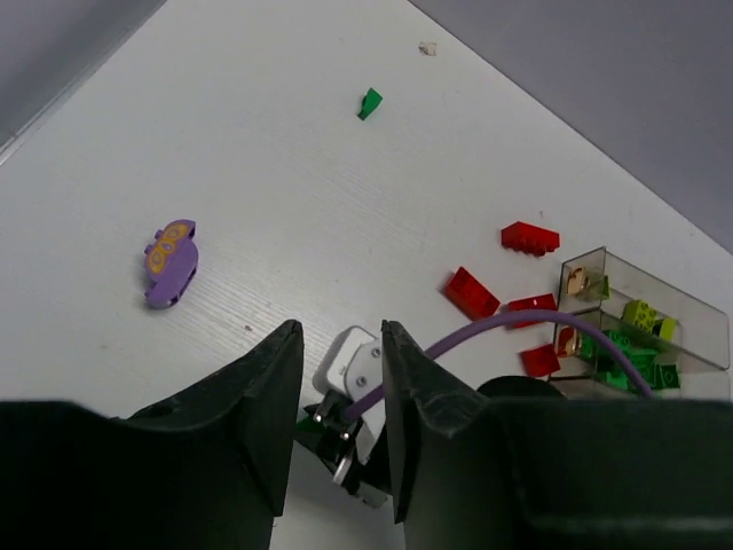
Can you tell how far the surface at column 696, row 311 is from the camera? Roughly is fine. around 0.60 metres
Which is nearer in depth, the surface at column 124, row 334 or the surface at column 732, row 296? the surface at column 124, row 334
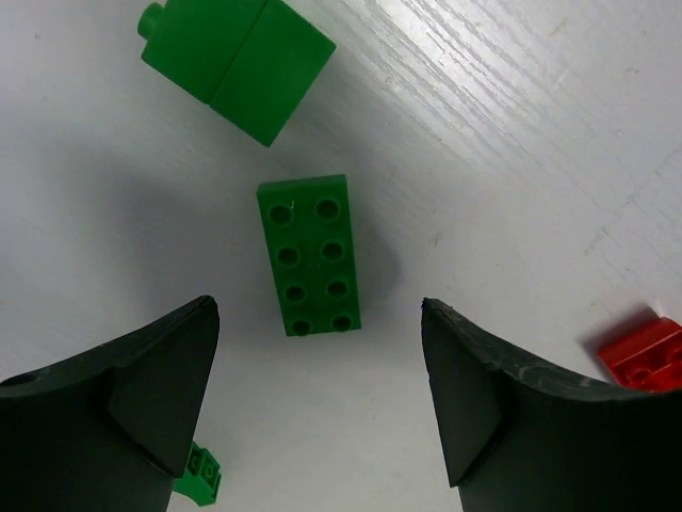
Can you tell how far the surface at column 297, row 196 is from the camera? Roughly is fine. around 0.14 metres
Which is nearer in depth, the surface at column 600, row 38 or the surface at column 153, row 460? the surface at column 153, row 460
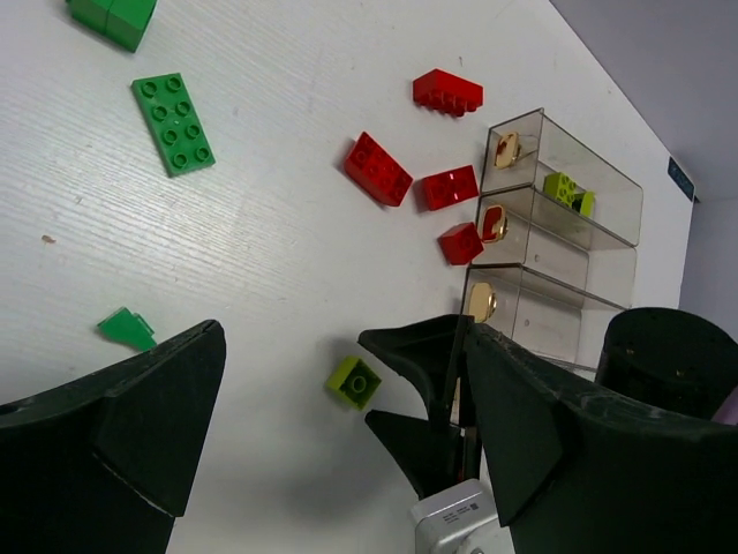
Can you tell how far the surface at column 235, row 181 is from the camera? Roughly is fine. around 0.33 metres
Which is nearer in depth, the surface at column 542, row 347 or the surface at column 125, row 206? the surface at column 125, row 206
